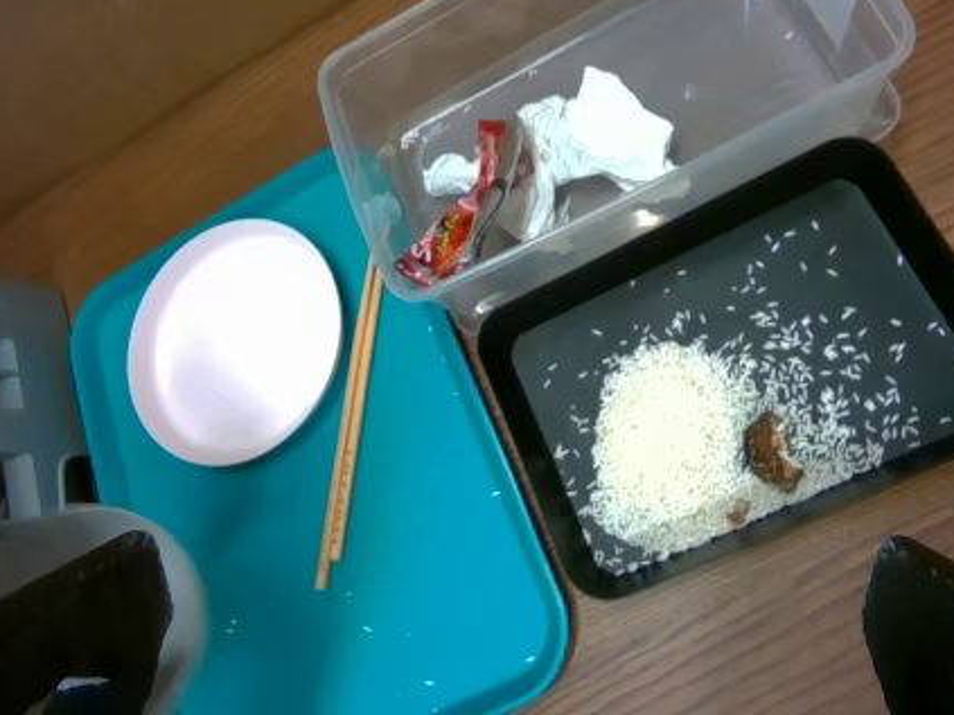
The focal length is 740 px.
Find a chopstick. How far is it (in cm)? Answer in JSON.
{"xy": [366, 332], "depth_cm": 53.0}
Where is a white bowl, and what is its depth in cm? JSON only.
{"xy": [235, 339], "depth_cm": 56.3}
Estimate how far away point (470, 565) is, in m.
0.469
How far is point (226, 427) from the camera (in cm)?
54.5
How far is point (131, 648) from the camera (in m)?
0.087
